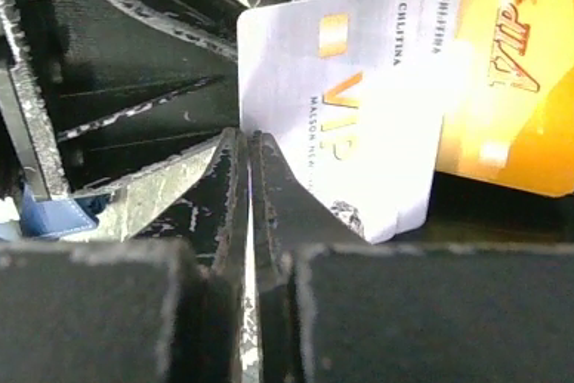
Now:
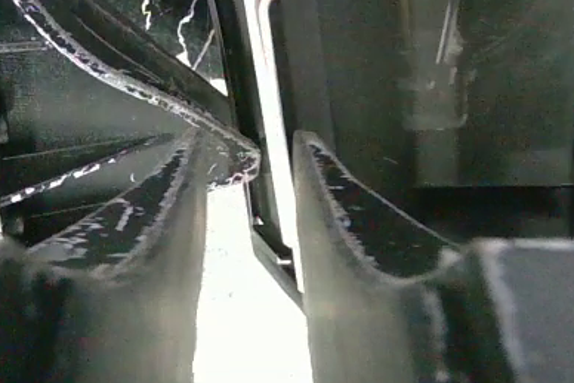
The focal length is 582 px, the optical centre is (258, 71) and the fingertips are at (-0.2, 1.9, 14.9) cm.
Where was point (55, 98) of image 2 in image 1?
[107, 39]
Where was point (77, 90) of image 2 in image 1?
[128, 32]
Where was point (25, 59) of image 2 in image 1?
[76, 3]
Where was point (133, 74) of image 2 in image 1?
[180, 17]
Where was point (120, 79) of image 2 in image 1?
[166, 22]
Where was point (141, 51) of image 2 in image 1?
out of view
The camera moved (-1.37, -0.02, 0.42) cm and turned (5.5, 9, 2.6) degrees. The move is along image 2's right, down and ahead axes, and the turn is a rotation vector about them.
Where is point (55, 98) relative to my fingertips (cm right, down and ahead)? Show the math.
Same point in image 1: (107, 39)
Lens distortion: small
Corrected for the turn = (107, 39) rotated by (-5.5, -9, -2.6) degrees = (4, 104)
Disparity in x = 4 − 55 = -51 px
Pixels from centre = 4 − 258 = -254 px
Depth = (focal length × move right − pixels from centre × move ahead) ÷ disparity = (582 × (-1.37) − (-254) × 0.42) ÷ (-51) = (-797.34 − (-106.68)) ÷ (-51) = -690.66 ÷ (-51) = 13.5 cm
Right of the camera = (x − centre x) × depth ÷ focal length = (55 − 258) × 13.5 ÷ 582 = -4.7 cm
Down from the camera = (y − centre y) × depth ÷ focal length = (98 − 71) × 13.5 ÷ 582 = 0.6 cm
Offset = (right, down, depth) − fingertips = (-4.7, 0.6, 13.5) − (-0.2, 1.9, 14.9) = (-4.5, -1.3, -1.4) cm
Between the fingers? no
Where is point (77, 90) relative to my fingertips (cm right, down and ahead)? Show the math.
Same point in image 1: (128, 32)
Lens distortion: small
Corrected for the turn = (128, 32) rotated by (-5.5, -9, -2.6) degrees = (27, 96)
Disparity in x = 27 − 77 = -50 px
Pixels from centre = 27 − 258 = -231 px
Depth = (focal length × move right − pixels from centre × move ahead) ÷ disparity = (582 × (-1.37) − (-231) × 0.42) ÷ (-50) = (-797.34 − (-97.02)) ÷ (-50) = -700.32 ÷ (-50) = 14.0 cm
Right of the camera = (x − centre x) × depth ÷ focal length = (77 − 258) × 14.0 ÷ 582 = -4.4 cm
Down from the camera = (y − centre y) × depth ÷ focal length = (90 − 71) × 14.0 ÷ 582 = 0.5 cm
Offset = (right, down, depth) − fingertips = (-4.4, 0.5, 14.0) − (-0.2, 1.9, 14.9) = (-4.2, -1.4, -0.9) cm
Between the fingers? maybe
